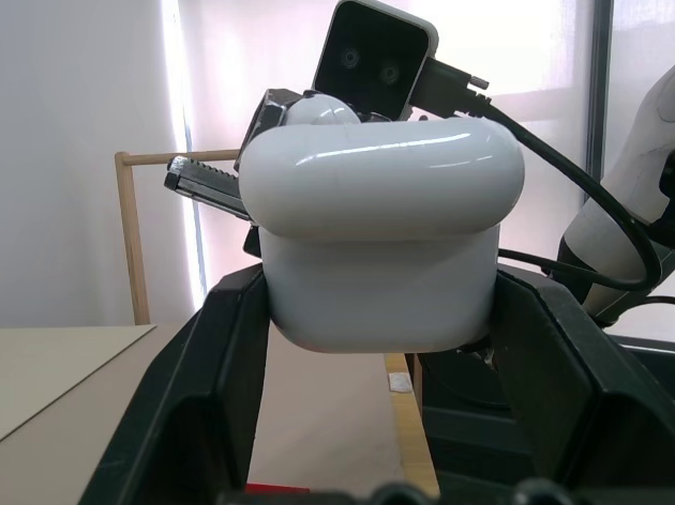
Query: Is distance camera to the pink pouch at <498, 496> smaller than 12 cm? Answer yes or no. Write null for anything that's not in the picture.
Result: null
Query: How far is the surface at <239, 469> from me, looking through this camera? Answer in a sentence.
Result: The depth is 7.0 cm.
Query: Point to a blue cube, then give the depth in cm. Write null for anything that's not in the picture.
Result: null
Query: Guess how far the surface at <324, 165> is from the lens. Tell me briefly.
Result: 7.4 cm or so.
Query: Can you see the white case? Answer yes or no.
Result: yes
